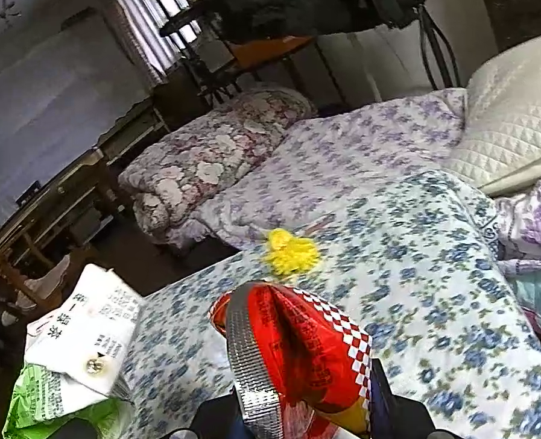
1. which is deeper point 334,98 or the green wrapper at pixel 34,401
Answer in a sentence.
Between point 334,98 and the green wrapper at pixel 34,401, the more distant from the lens is point 334,98.
2. which is deeper point 333,214 or the red wrapper at pixel 306,349
Answer in a sentence.
Between point 333,214 and the red wrapper at pixel 306,349, the more distant from the lens is point 333,214.
3. which is deeper point 427,235 or point 208,213
Answer in a sentence.
Between point 427,235 and point 208,213, the more distant from the lens is point 208,213.
4. which is deeper point 246,348 or point 6,161
Answer in a sentence.
Between point 246,348 and point 6,161, the more distant from the lens is point 6,161.
5. How far back from the lens is point 148,261? Answer in a sentence.
In camera coordinates, point 148,261 has a depth of 2.150 meters.
